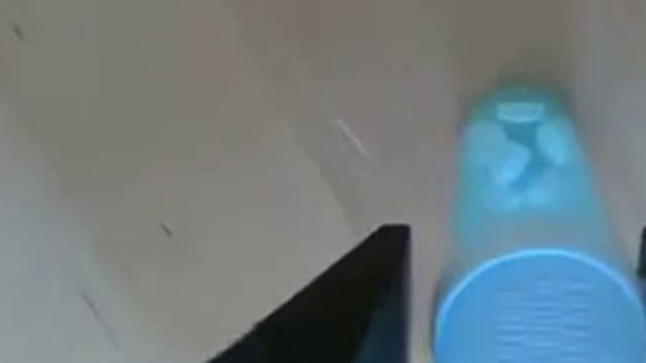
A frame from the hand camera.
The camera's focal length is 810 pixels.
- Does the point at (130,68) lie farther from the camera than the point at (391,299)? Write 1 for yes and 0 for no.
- 1
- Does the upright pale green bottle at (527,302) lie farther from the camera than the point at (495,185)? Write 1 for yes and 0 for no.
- 0
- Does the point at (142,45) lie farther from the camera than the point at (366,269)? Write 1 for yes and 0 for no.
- 1
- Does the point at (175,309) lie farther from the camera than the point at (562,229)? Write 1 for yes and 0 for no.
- 1
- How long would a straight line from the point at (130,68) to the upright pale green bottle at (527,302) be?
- 0.096 metres
